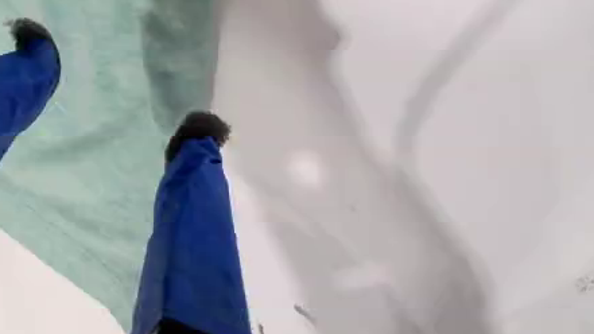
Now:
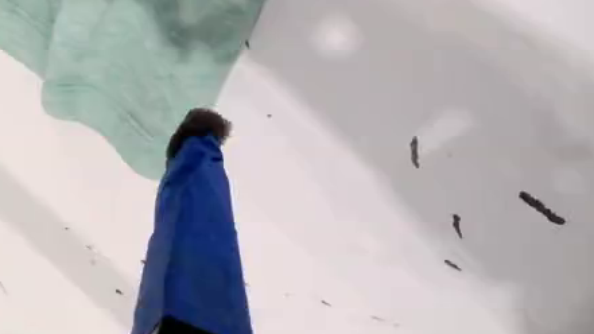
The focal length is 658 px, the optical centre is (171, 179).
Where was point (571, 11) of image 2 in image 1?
[288, 149]
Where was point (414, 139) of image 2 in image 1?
hidden
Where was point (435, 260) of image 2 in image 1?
hidden
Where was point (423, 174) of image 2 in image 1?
hidden
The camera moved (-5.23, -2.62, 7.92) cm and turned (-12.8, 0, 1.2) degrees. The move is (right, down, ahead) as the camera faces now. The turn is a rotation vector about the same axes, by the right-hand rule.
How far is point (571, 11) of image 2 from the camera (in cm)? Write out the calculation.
Same point in image 1: (288, 149)
Lens distortion: small
Without the rotation = (288, 149) rotated by (12.8, 0, -1.2) degrees = (290, -5)
Disparity in x = 290 - 571 = -281 px
Pixels from centre = 290 - 171 = 119 px
Depth = (focal length * move right - pixels from centre * move ahead) / disparity = (658 * (-5.23) - 119 * 7.92) / (-281) = (-3441.34 - 942.48) / (-281) = -4383.82 / (-281) = 15.6 cm
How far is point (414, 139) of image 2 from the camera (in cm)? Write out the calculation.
Same point in image 1: hidden, so can't triangulate
Depth by eye ~ 19.7 cm
